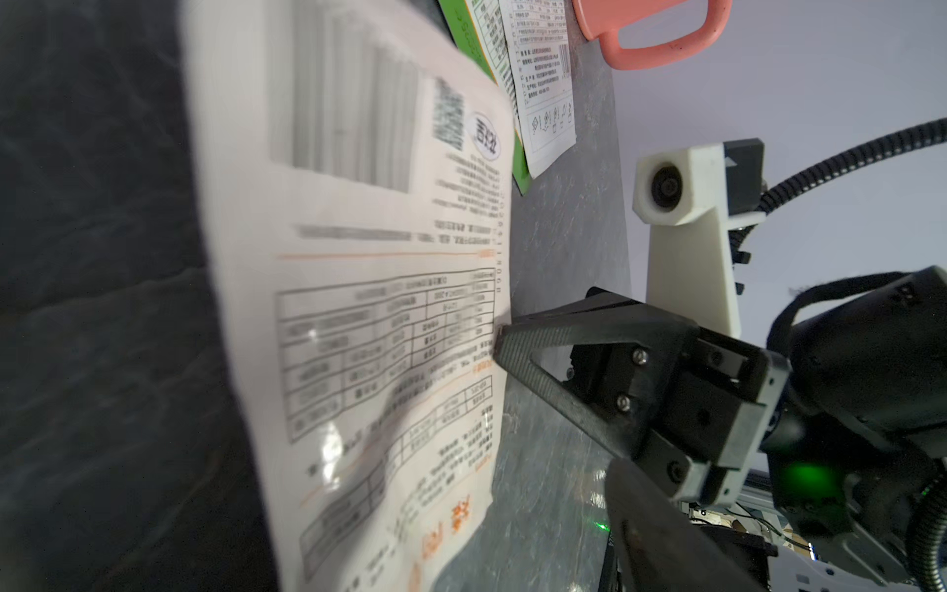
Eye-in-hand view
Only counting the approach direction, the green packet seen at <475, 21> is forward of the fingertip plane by 0.109 m.
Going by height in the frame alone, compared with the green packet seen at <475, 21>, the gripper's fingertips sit lower.
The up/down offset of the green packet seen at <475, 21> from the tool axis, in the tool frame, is 0.120 m up.
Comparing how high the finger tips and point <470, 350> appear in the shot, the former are lower.
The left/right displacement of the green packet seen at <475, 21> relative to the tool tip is 0.001 m left.
